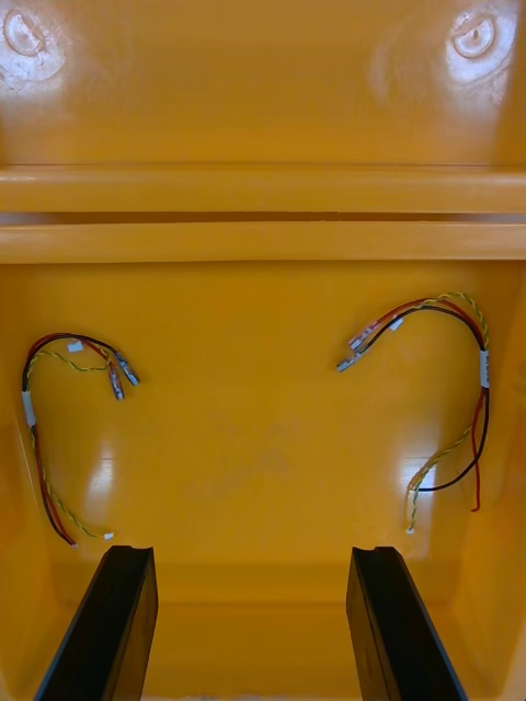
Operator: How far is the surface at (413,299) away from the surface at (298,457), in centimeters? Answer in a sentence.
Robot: From the surface at (413,299) to the surface at (298,457) it is 12.1 cm.
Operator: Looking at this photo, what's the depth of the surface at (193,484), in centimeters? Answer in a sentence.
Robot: The distance from the camera to the surface at (193,484) is 28.7 cm.
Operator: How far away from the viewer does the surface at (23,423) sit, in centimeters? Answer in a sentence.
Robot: The camera sees the surface at (23,423) at a depth of 26.6 cm.
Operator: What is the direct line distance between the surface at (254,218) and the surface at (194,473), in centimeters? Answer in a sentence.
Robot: The straight-line distance between the surface at (254,218) and the surface at (194,473) is 18.1 cm.
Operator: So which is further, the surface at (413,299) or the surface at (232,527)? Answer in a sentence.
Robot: For the surface at (413,299) versus the surface at (232,527), the deeper object is the surface at (232,527).
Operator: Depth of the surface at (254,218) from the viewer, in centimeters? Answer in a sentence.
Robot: Looking through the camera, the surface at (254,218) is about 16.6 cm away.
